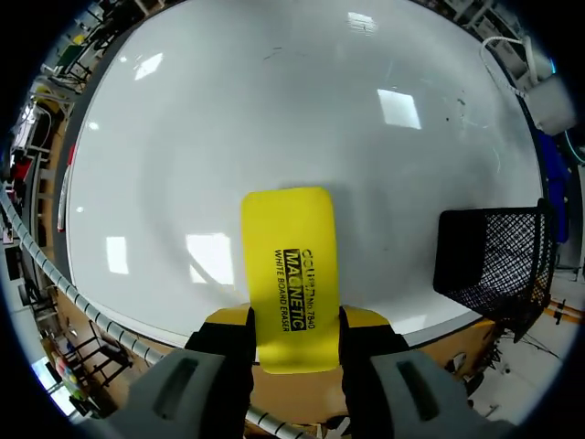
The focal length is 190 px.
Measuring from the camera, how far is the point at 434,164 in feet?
0.427

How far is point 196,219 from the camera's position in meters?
0.130

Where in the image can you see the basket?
(489, 261)

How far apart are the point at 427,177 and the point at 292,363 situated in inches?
6.55

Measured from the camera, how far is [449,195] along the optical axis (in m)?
0.130

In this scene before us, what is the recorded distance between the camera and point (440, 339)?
0.451ft

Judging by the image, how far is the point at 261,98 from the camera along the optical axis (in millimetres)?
130

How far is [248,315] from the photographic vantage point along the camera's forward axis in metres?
0.087

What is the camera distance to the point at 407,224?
0.131 meters

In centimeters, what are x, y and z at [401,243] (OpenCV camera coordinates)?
(7.9, 1.5, 13.1)

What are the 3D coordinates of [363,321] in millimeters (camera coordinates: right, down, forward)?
(32, 47, 81)

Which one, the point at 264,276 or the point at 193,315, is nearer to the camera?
the point at 264,276

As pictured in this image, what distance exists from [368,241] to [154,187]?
17.8 cm

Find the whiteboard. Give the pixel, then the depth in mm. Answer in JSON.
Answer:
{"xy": [275, 120], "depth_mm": 130}

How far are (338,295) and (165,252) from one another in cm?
13.5

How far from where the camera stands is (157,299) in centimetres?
13.1

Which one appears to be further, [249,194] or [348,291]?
[348,291]

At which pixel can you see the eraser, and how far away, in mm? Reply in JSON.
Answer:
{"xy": [288, 275], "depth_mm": 93}

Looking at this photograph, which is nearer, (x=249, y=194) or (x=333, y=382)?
(x=249, y=194)

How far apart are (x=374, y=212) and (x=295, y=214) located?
6.6 centimetres
